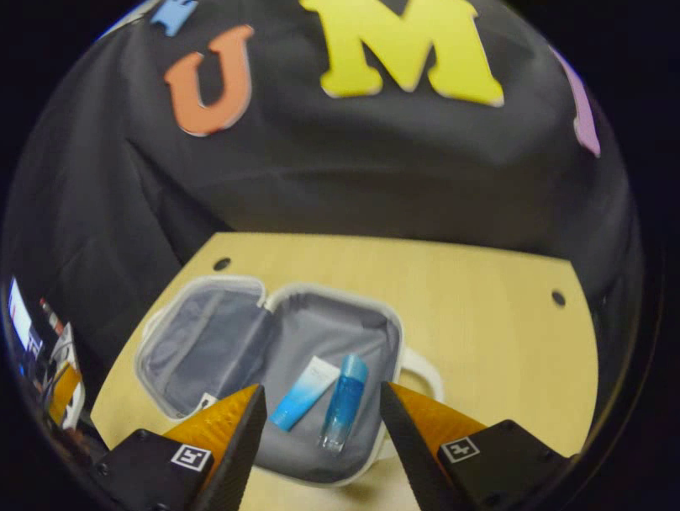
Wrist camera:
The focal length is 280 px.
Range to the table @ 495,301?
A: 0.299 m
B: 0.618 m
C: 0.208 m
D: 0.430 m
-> D: 0.430 m
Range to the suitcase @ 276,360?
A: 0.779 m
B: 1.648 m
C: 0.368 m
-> C: 0.368 m
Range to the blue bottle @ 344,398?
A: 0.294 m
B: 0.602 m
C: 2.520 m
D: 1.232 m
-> A: 0.294 m
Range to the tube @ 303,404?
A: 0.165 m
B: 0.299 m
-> B: 0.299 m
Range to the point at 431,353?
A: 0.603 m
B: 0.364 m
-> B: 0.364 m
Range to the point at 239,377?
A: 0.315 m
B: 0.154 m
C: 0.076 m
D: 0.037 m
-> A: 0.315 m
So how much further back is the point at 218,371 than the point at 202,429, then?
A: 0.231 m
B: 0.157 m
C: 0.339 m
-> A: 0.231 m
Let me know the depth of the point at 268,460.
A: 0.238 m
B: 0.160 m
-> A: 0.238 m
